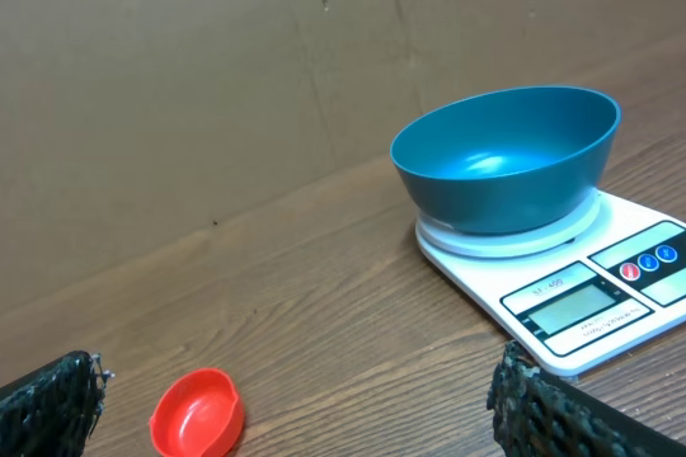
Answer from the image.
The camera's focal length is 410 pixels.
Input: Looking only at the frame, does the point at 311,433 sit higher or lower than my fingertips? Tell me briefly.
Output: The point at 311,433 is lower in the frame.
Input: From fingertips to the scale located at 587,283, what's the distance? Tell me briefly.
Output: The scale sits 26 centimetres from the gripper's fingertips.
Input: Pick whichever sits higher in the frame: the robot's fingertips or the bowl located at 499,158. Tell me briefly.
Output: The bowl located at 499,158 is higher in the frame.
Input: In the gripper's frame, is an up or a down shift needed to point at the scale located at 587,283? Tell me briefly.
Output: It's down in the gripper's frame.
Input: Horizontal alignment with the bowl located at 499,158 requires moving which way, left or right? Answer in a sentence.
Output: To center on the bowl located at 499,158, the arm must translate right.
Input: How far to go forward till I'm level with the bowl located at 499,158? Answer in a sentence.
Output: In the gripper's forward direction, the gap from the tips to the bowl located at 499,158 measures 32 centimetres.
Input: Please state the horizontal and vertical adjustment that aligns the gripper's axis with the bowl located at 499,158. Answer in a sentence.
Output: It's 19 centimetres right and 4 centimetres down in the gripper's frame.
